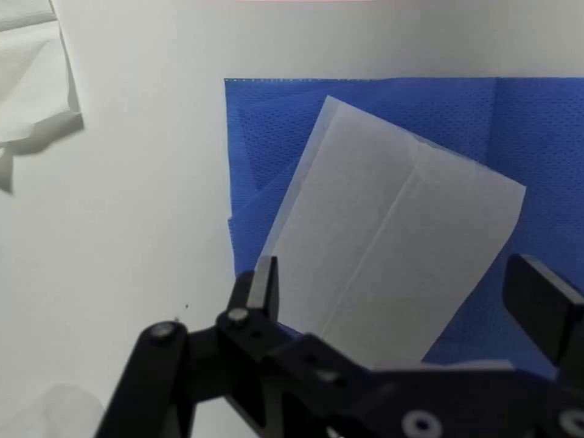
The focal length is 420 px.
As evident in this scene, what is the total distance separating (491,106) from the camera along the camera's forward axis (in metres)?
0.28

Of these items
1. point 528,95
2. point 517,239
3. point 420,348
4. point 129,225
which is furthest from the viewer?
point 129,225

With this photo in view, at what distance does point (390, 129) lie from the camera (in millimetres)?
270

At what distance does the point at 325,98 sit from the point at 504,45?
12.2cm

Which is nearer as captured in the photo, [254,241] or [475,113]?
[475,113]

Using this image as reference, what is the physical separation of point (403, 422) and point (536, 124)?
27.1cm

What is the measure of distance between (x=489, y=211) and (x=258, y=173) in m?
0.17

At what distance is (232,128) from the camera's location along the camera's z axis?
0.32 m

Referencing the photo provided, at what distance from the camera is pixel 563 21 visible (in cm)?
25.8

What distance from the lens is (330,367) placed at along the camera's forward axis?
87 mm

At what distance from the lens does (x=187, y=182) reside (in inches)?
13.52

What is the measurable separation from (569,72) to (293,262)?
230 mm

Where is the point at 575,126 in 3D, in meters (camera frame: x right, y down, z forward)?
(0.190, -0.062, 0.272)

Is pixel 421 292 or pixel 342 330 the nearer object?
pixel 421 292

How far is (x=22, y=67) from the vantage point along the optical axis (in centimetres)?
33.9

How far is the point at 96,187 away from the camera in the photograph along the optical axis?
1.183 ft

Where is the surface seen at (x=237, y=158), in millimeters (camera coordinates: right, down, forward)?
(-42, -47, 328)

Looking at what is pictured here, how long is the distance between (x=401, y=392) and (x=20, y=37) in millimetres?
384

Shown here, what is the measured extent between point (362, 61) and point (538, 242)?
7.21 inches

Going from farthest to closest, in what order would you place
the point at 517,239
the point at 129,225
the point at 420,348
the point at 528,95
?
the point at 129,225
the point at 420,348
the point at 517,239
the point at 528,95

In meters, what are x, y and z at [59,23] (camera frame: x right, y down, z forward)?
(-0.176, -0.148, 0.322)

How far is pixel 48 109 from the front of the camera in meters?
0.34
